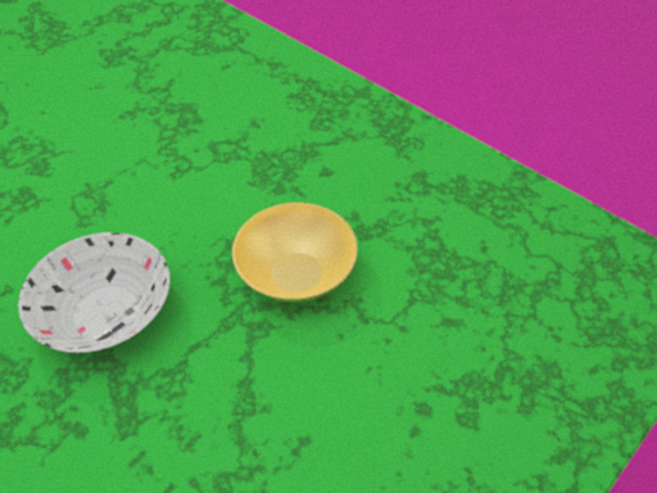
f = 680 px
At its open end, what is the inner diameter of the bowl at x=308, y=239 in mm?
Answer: 89
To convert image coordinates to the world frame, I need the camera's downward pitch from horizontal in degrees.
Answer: 50
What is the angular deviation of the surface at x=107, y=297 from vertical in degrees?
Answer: 90
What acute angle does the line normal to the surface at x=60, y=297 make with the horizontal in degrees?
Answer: 43
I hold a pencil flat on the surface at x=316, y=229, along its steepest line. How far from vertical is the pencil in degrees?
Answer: 43
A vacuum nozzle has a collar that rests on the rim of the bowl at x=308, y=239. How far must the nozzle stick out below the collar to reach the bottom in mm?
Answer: 29
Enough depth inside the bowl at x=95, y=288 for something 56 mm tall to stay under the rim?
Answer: Nope
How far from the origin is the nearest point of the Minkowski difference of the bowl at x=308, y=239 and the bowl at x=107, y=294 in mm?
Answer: 47
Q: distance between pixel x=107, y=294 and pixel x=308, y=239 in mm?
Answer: 160
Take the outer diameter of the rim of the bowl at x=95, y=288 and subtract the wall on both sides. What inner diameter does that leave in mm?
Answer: 100
